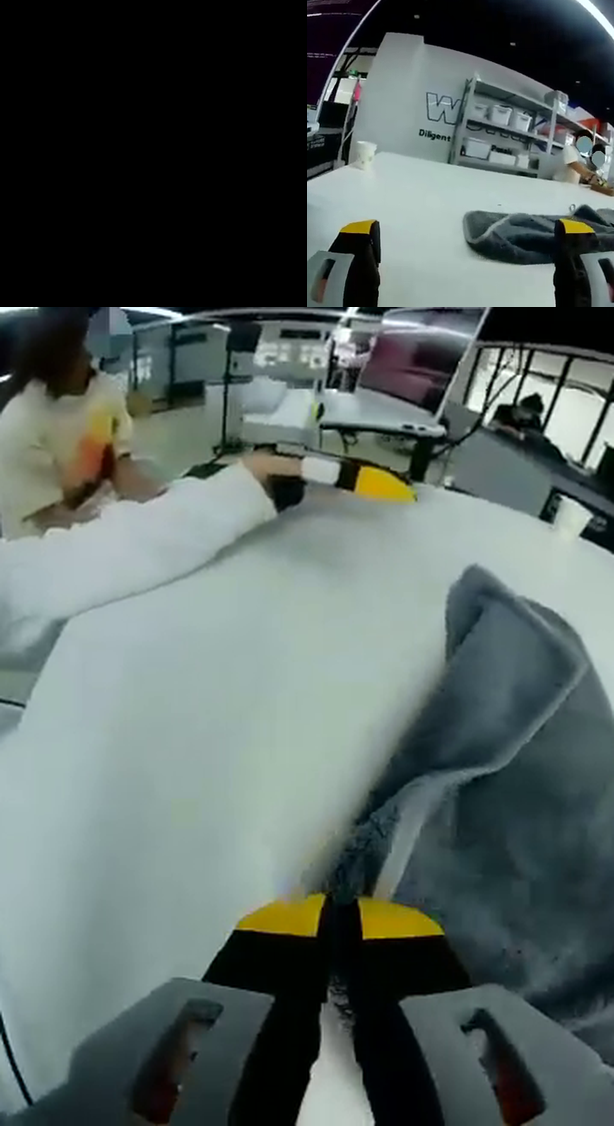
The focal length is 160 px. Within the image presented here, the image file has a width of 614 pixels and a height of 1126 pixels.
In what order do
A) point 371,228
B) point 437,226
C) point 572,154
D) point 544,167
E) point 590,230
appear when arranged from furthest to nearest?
point 544,167 > point 572,154 > point 437,226 > point 371,228 > point 590,230

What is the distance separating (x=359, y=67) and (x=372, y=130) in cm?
174.1

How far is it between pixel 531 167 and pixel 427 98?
7.431 feet

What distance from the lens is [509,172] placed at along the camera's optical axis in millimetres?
2855

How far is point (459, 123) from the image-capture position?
8.522ft

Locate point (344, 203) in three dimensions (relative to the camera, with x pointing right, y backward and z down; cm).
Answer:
(-21.2, -22.1, 9.1)

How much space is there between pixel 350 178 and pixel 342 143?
2.199m

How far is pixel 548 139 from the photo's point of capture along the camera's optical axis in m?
2.338

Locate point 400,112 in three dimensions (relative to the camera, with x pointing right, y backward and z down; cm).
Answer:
(-97.3, -238.8, -66.4)

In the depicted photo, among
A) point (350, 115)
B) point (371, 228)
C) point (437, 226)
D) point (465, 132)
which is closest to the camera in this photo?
point (371, 228)

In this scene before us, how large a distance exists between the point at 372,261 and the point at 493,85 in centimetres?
234.8

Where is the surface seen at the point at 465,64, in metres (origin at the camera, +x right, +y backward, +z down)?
(0.085, -2.591, -1.634)

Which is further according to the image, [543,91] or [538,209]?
[543,91]

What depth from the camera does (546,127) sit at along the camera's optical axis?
293.1 centimetres

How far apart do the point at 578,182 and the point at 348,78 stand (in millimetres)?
4318

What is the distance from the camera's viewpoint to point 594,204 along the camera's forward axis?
20.41 inches

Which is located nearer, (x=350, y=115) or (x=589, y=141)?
(x=589, y=141)

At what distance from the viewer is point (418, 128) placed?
2.516 meters

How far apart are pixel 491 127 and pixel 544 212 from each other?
2.400m

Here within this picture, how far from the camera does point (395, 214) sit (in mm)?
250

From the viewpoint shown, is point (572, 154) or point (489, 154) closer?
point (572, 154)

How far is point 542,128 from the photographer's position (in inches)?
117.82

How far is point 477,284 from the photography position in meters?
0.130
